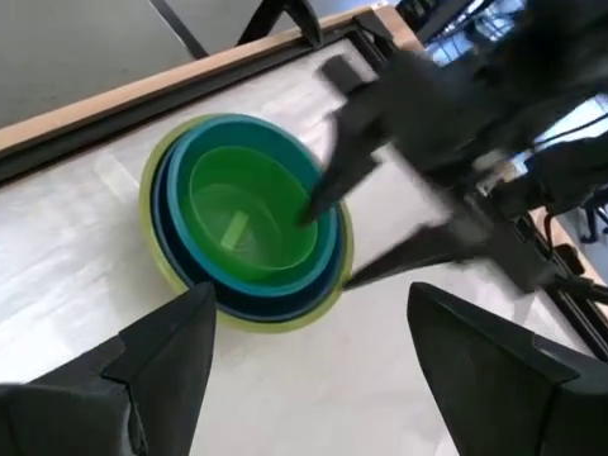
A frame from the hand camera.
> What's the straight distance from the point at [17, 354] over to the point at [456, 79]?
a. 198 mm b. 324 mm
b
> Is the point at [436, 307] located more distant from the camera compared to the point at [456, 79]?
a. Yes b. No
b
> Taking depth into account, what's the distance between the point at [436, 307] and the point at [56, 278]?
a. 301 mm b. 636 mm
a
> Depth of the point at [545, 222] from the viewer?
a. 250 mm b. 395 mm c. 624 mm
c
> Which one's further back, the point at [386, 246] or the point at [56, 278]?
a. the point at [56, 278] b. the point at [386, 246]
b
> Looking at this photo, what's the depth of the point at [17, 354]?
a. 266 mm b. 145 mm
a
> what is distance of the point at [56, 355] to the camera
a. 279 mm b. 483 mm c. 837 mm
a
